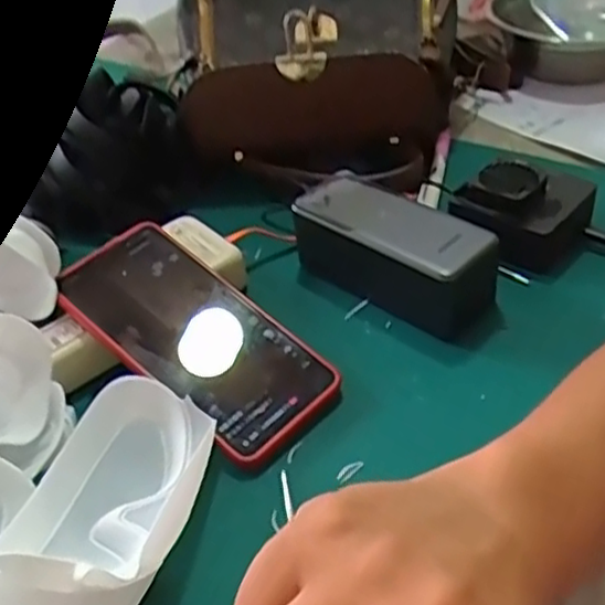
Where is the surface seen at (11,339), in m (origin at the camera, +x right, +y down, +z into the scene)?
(-0.154, 0.020, 0.415)

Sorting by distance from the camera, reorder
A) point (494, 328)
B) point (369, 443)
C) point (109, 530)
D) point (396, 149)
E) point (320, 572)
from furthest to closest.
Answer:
point (396, 149) > point (494, 328) > point (369, 443) > point (109, 530) > point (320, 572)

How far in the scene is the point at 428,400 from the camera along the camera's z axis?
42.1 centimetres

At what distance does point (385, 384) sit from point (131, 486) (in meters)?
0.148

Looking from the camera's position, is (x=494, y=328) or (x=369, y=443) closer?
(x=369, y=443)

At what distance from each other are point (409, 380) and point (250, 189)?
0.737 feet

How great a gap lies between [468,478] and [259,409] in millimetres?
192

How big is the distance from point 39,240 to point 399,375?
0.216 metres

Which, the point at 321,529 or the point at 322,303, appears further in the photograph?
the point at 322,303

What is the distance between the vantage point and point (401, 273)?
45.0cm

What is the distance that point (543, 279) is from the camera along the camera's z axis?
1.575ft

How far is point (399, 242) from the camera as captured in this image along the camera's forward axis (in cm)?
44.7

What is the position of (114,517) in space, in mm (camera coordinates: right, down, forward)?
(-89, 102, 362)

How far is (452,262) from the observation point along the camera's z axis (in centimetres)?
42.6

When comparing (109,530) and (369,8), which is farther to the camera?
(369,8)

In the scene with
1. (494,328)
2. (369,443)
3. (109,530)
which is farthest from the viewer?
(494,328)

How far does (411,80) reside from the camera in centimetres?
53.0

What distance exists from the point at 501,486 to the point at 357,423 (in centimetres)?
19.1

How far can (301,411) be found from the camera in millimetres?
409

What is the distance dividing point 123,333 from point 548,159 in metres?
0.364

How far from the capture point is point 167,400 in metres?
0.400

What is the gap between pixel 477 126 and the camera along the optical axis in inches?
25.35

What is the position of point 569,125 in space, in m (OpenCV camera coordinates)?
(0.216, -0.143, 0.615)
